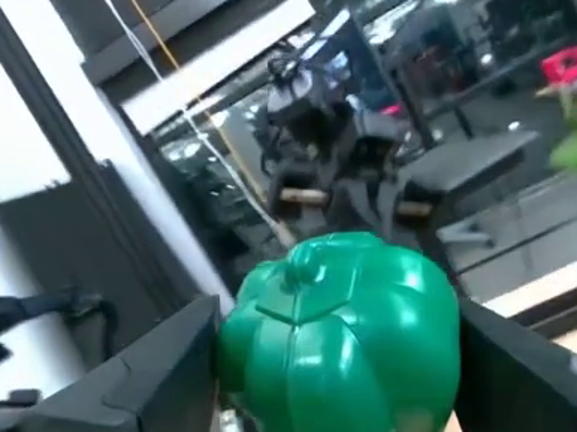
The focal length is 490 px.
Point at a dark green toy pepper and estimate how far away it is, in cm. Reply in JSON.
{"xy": [337, 352], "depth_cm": 8.2}
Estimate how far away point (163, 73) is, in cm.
352.5
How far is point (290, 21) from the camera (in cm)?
340.2
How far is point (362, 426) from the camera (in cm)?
8.1
